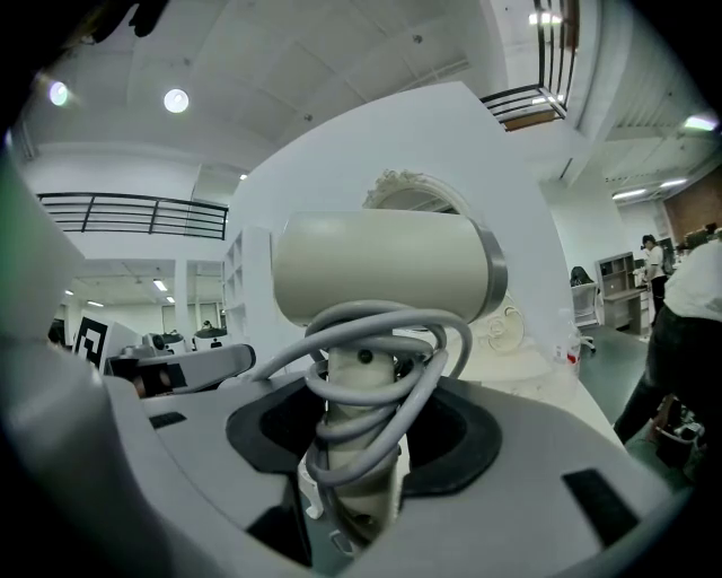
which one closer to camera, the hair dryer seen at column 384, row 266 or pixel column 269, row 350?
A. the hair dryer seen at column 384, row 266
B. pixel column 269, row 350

A

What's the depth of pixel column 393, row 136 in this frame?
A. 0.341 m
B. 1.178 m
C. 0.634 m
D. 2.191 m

C

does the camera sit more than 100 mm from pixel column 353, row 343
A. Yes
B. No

B

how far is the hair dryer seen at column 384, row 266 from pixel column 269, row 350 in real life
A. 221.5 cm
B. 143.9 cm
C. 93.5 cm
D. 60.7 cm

B

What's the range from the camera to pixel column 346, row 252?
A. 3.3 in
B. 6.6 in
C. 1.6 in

A

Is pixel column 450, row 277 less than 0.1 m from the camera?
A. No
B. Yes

B

